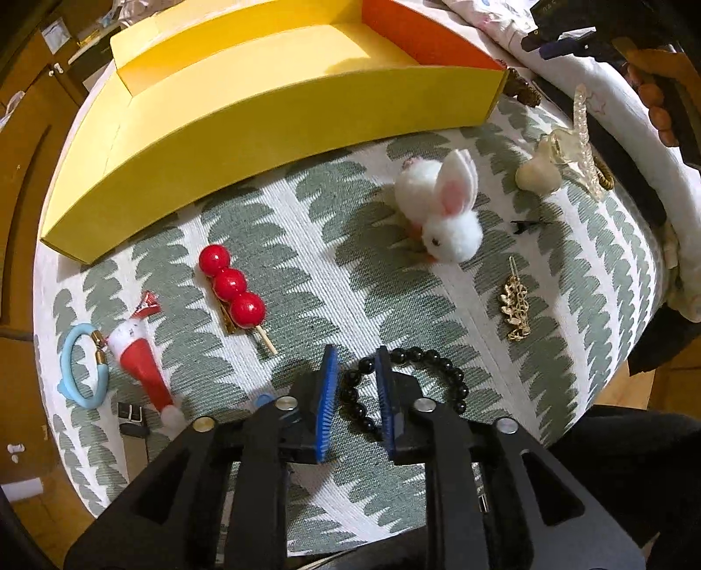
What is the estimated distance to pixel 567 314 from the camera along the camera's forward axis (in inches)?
5.81

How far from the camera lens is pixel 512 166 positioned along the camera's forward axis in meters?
0.16

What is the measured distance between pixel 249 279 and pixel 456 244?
0.11m

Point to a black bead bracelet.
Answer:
(451, 377)

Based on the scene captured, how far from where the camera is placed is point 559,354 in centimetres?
14.3

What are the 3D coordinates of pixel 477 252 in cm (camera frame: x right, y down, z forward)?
(7.7, -2.1, 15.4)

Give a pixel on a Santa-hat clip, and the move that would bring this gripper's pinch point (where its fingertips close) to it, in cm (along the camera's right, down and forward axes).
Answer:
(140, 364), offset (-11.8, 0.9, -1.8)

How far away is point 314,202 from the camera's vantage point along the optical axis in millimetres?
158

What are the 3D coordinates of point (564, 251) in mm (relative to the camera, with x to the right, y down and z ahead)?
(157, -26, 155)

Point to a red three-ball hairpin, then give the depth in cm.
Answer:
(230, 285), 13.3 cm

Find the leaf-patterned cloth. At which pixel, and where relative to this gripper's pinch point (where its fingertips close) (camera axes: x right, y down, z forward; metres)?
[394, 298], offset (0.024, -0.028, 0.018)

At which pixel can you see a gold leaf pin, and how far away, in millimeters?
(516,307), 147 millimeters

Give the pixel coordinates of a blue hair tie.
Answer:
(83, 368)

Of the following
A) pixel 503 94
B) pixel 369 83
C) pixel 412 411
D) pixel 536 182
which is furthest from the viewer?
pixel 503 94

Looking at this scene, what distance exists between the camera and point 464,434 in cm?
6.3

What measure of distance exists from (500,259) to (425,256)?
5.2cm

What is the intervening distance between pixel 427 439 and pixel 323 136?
0.503ft

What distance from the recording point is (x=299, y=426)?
0.07 m

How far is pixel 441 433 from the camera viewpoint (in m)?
0.06

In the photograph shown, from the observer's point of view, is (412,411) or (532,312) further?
(532,312)

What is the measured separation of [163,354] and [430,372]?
161mm

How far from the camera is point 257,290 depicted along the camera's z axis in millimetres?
148

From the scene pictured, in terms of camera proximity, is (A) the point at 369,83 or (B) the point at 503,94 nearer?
(A) the point at 369,83
